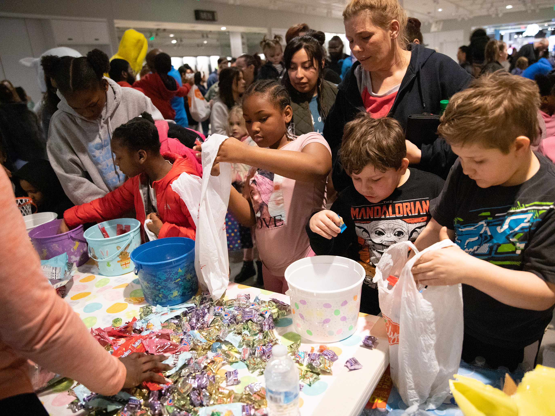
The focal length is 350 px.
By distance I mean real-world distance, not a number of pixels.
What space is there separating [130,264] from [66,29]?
7.31 metres

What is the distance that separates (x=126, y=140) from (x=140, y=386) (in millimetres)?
1220

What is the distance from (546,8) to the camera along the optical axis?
49.6ft

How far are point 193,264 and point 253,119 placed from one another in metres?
0.68

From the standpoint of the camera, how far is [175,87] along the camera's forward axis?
164 inches

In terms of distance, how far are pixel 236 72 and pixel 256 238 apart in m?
2.67

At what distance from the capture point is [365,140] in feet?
4.13

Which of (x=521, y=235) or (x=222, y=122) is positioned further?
(x=222, y=122)

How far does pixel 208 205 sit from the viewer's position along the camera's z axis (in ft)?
4.48

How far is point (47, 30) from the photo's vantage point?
6.74 meters

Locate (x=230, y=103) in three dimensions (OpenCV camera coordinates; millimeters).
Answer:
(-522, -1159, 3900)

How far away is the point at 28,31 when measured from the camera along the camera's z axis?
654 centimetres

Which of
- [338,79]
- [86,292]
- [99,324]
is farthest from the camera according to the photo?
[338,79]

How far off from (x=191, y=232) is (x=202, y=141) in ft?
2.35

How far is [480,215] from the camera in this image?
3.37ft

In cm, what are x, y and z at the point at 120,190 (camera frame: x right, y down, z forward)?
(-89, -10, 202)

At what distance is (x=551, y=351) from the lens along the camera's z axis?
75.2 inches

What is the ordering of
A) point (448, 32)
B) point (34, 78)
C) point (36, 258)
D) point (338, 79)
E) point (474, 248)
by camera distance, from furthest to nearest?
point (448, 32) > point (34, 78) > point (338, 79) > point (474, 248) > point (36, 258)

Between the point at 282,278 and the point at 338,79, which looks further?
the point at 338,79

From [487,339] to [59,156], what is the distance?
88.2 inches

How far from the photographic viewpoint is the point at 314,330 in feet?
3.58

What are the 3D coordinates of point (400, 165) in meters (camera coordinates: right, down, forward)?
(0.47, -0.16, 1.31)

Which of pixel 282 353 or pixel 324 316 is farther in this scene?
pixel 324 316
